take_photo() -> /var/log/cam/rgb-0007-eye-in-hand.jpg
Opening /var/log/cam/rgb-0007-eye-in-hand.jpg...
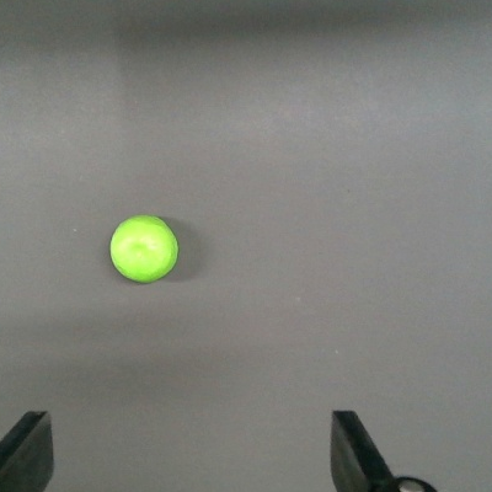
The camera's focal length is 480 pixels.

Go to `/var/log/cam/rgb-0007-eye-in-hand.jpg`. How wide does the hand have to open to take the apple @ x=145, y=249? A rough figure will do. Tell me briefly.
Edge to edge, the apple @ x=145, y=249 spans 78 millimeters.
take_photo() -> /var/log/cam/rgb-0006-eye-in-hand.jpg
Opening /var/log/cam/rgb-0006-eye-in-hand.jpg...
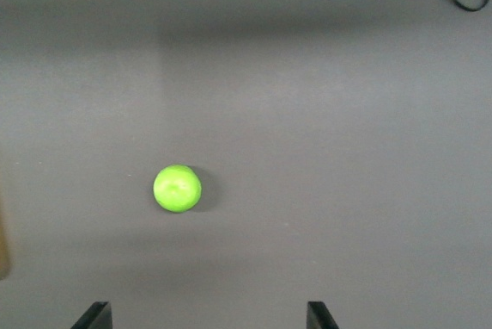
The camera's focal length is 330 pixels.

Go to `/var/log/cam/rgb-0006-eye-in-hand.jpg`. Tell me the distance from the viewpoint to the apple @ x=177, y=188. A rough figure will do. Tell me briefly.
Seen from the camera, the apple @ x=177, y=188 lies at a depth of 523 millimeters.
